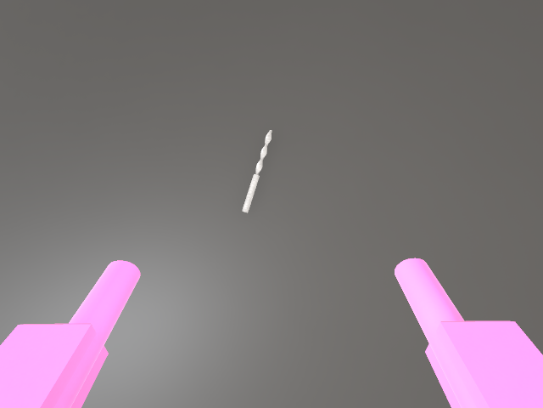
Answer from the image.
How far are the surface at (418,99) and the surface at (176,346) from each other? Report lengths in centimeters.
23.8cm
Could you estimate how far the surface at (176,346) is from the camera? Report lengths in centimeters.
18.8cm
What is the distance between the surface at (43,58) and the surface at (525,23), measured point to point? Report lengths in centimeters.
39.4cm
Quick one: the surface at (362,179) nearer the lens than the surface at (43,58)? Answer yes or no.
Yes
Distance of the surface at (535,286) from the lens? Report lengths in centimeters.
15.9cm
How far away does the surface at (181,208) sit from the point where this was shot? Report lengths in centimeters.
20.6cm
